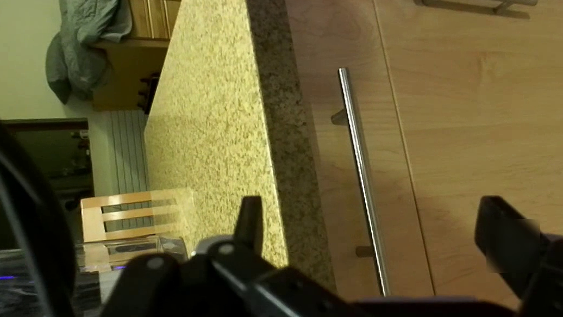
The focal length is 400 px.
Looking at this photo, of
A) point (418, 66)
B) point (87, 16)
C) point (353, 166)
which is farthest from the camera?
point (87, 16)

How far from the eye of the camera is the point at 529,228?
4.95 inches

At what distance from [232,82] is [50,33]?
5292mm

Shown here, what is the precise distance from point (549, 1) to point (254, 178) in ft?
1.98

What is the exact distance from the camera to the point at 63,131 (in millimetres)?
4710

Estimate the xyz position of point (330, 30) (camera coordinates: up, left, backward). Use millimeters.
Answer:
(132, -51, -414)

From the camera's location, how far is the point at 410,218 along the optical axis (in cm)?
39.9

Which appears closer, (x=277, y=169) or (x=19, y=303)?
(x=277, y=169)

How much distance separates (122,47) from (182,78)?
359.7 centimetres

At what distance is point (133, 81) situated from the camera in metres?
4.26

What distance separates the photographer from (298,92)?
33.9 cm

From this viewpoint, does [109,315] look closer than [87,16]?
Yes

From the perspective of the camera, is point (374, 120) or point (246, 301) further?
point (374, 120)

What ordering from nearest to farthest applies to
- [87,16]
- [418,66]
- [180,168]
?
[418,66] → [180,168] → [87,16]

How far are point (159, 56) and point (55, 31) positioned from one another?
172.4 centimetres

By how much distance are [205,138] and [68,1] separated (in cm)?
411.6

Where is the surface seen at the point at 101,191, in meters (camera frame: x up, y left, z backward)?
(-0.353, 1.897, -4.294)

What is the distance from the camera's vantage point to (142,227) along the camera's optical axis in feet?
4.38

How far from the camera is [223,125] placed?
0.43 metres

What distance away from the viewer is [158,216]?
0.98 meters

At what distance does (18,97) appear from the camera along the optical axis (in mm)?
4549

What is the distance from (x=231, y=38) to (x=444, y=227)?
0.29 m

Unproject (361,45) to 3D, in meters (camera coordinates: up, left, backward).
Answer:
(0.121, -0.086, -0.429)
